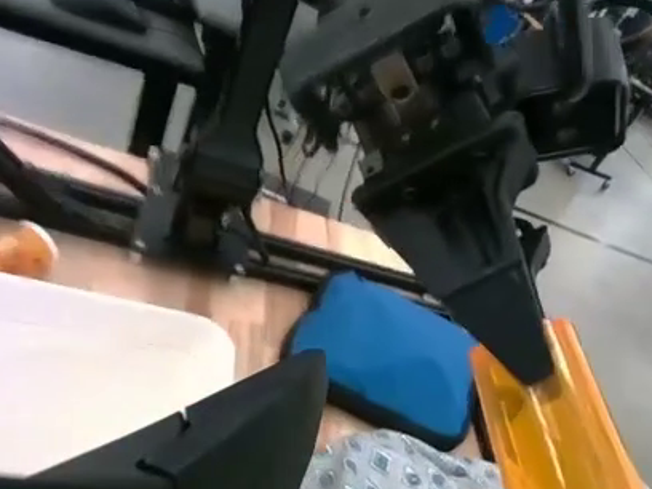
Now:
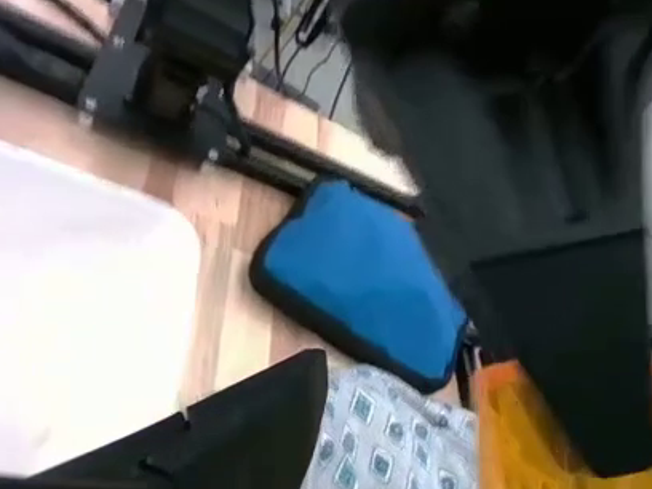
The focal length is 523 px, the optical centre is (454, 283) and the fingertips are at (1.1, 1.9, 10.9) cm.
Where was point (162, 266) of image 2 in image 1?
[205, 364]
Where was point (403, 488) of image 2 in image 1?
out of view
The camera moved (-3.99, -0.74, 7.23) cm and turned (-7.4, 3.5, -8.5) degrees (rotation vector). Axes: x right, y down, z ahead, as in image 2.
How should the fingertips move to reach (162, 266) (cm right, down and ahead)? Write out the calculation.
In image 1: (205, 364)
Lens distortion: small, but there's too little parallax to triangulate reliably
Depth by eye ≈ 21.7 cm
Right of the camera = (x − centre x) × depth / focal length = (162 − 454) × 21.7 / 523 = -12.1 cm
Down from the camera = (y − centre y) × depth / focal length = (266 − 283) × 21.7 / 523 = -0.7 cm
From the fingertips = (right, down, depth) − fingertips = (-12.1, -0.7, 21.7) − (1.1, 1.9, 10.9) = (-13.2, -2.6, 10.8) cm
If I closed now, would that point be between the fingertips? no
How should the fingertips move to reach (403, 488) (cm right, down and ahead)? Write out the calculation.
In image 1: out of view, so can't triangulate
Depth by eye ≈ 34.4 cm
Right of the camera = (x − centre x) × depth / focal length = (403 − 454) × 34.4 / 523 = -3.4 cm
Down from the camera = (y − centre y) × depth / focal length = (488 − 283) × 34.4 / 523 = 13.5 cm
From the fingertips = (right, down, depth) − fingertips = (-3.4, 13.5, 34.4) − (1.1, 1.9, 10.9) = (-4.5, 11.6, 23.5) cm
If I closed now, would that point be between the fingertips? no
